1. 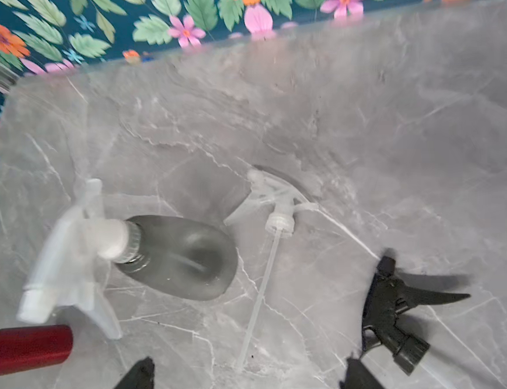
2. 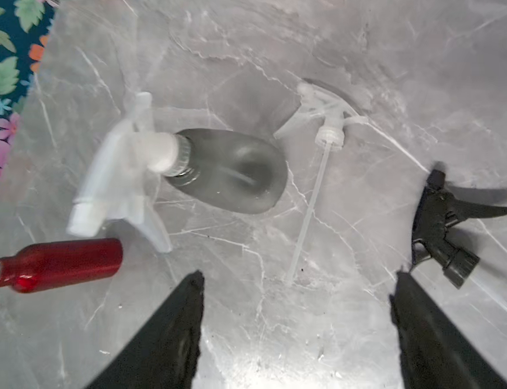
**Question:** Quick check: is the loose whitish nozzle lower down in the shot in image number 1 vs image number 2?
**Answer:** yes

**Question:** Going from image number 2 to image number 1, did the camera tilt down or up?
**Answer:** up

